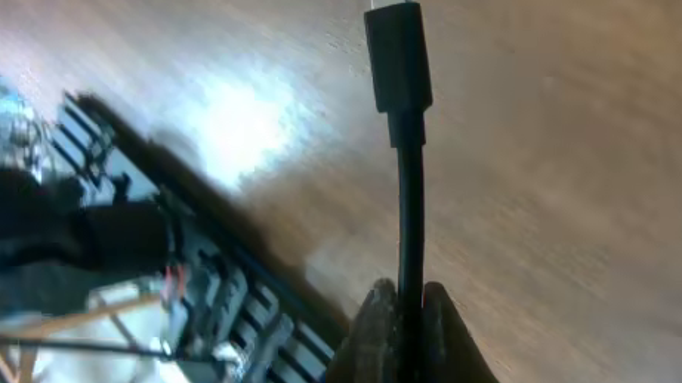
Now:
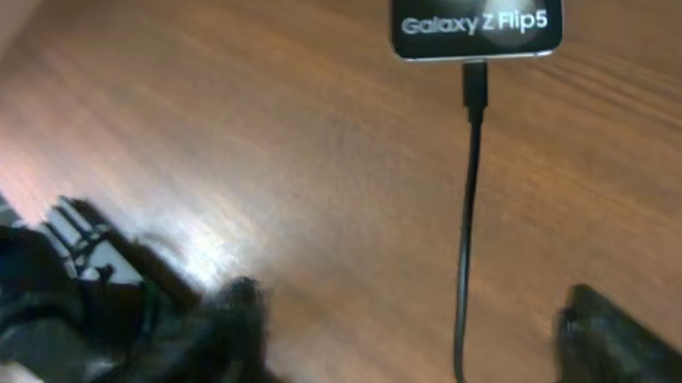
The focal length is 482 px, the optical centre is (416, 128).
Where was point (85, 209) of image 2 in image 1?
[92, 107]
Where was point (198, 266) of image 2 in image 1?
[219, 169]
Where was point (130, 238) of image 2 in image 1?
[145, 138]
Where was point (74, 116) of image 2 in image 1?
out of view
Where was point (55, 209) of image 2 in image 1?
[63, 109]
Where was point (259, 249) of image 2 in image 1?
[281, 149]
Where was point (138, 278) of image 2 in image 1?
[154, 190]
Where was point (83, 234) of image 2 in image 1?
[94, 138]
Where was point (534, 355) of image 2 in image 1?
[634, 291]
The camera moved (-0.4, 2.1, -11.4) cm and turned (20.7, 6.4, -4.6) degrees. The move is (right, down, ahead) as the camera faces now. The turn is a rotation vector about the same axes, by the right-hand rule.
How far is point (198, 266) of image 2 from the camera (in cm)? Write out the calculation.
Same point in image 1: (219, 169)
Lens distortion: small
Without the rotation = (219, 169) rotated by (-20.7, -6.4, 4.6) degrees = (117, 345)
Disparity in x = 117 − 198 = -81 px
Pixels from centre = 117 − 416 = -299 px
Depth = (focal length × move right − pixels from centre × move ahead) / disparity = (482 × (-0.4) − (-299) × (-11.4)) / (-81) = (-192.8 − 3408.6) / (-81) = -3601.4 / (-81) = 44.5 cm
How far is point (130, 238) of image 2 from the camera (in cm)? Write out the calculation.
Same point in image 1: (145, 138)
Lens distortion: small
Without the rotation = (145, 138) rotated by (-20.7, -6.4, 4.6) degrees = (38, 301)
Disparity in x = 38 − 130 = -92 px
Pixels from centre = 38 − 416 = -378 px
Depth = (focal length × move right − pixels from centre × move ahead) / disparity = (482 × (-0.4) − (-378) × (-11.4)) / (-92) = (-192.8 − 4309.2) / (-92) = -4502 / (-92) = 48.9 cm
